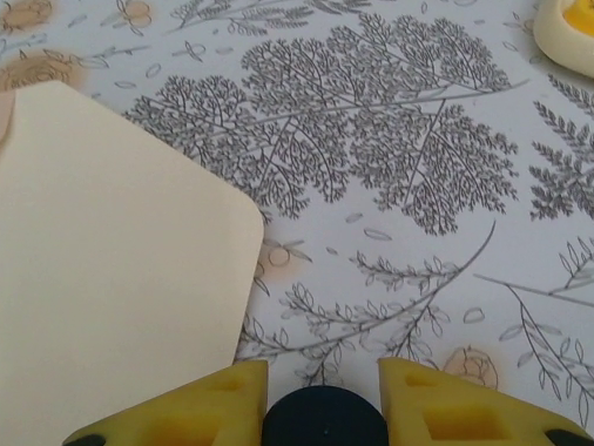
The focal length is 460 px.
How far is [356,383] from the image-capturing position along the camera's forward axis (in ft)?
0.43

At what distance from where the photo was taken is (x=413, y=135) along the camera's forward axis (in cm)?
16.9

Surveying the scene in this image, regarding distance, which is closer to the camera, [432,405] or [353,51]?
[432,405]

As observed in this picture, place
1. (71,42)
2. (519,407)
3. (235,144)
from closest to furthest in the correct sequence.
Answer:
(519,407)
(235,144)
(71,42)

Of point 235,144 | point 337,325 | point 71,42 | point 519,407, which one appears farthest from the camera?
point 71,42

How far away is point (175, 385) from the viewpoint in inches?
5.03

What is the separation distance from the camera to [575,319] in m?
0.14

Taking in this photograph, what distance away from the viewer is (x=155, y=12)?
0.20m

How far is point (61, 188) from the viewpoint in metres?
0.15

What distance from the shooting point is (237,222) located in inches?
5.76

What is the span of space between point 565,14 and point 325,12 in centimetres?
9.8

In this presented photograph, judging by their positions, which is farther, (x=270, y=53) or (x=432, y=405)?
(x=270, y=53)

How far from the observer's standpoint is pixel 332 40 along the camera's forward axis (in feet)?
0.63

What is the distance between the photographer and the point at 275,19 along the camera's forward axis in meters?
0.20

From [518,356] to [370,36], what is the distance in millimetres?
138

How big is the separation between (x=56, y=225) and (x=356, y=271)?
0.316 ft

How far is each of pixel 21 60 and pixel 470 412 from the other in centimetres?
19.9

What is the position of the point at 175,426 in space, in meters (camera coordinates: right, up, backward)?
(-0.019, -0.032, -0.074)

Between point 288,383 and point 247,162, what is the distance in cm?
7.6

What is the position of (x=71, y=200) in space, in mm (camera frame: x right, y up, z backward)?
(-74, 8, -153)

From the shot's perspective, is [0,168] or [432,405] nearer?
[432,405]

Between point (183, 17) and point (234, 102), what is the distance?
5.3cm

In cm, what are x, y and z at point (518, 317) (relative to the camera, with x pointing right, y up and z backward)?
(6.8, -2.9, -13.9)
